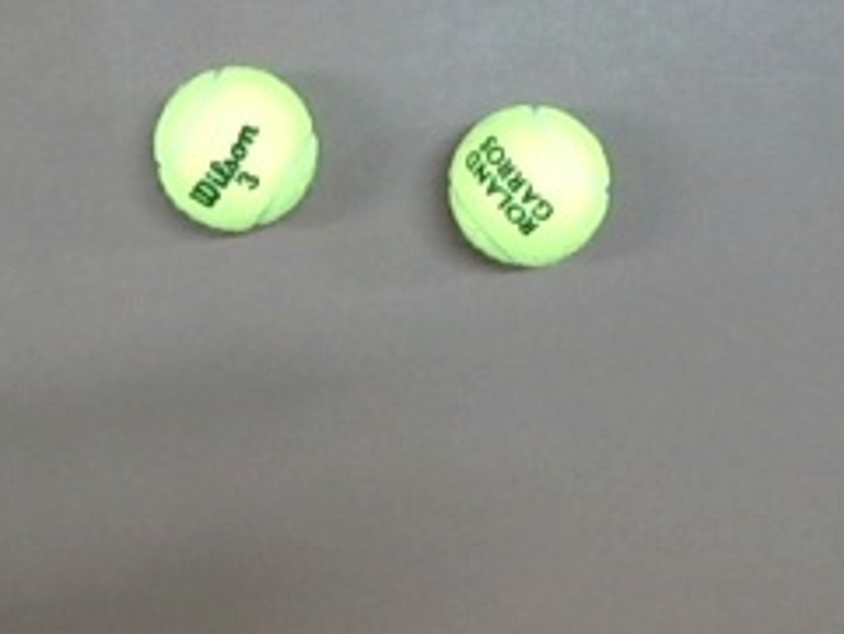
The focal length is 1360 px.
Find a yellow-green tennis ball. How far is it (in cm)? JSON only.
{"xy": [527, 176], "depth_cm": 55.3}
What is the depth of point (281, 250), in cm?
62.0
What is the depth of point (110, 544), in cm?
64.2
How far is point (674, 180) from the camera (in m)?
0.615
